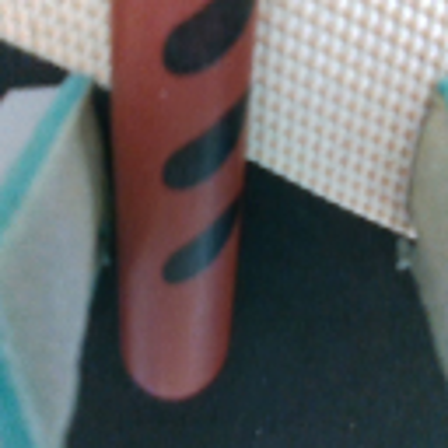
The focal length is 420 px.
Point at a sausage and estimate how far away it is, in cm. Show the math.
Pixel: (183, 194)
Endpoints: (117, 199), (239, 199)
Size in pixels = 239 - 117 = 122 px
Real size ≈ 1.6 cm
Distance from the camera = focal length * real size / size in pixels = 420 * 1.6 / 122 = 5.5 cm
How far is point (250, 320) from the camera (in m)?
0.071
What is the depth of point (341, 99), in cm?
5.7
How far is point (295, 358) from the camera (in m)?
0.075
